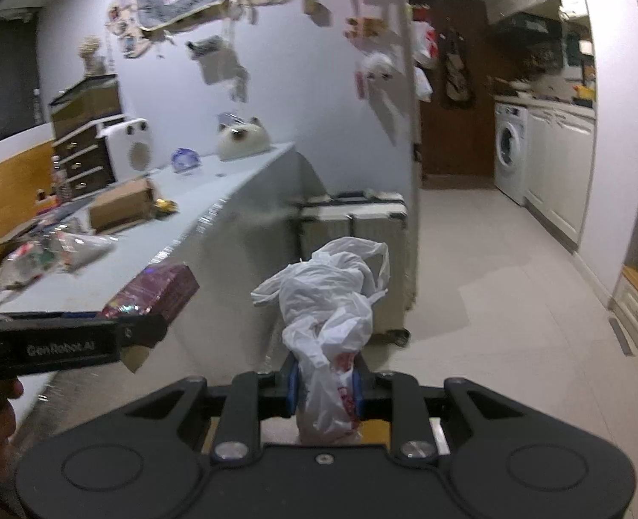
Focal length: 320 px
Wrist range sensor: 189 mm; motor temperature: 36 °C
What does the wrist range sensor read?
The wrist range sensor reads 189 mm.
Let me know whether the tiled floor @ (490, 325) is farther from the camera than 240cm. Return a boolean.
false
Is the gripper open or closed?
Closed around something
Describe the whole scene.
A black gripper is in the foreground of a home interior, with a cluttered counter on the left and a suitcase standing beside it. A pale floor leads back to a kitchen area with cabinets and a washing machine.
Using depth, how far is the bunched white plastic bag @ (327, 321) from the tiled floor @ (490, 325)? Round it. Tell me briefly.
About 128cm, straight-line.
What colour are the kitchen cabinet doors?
White
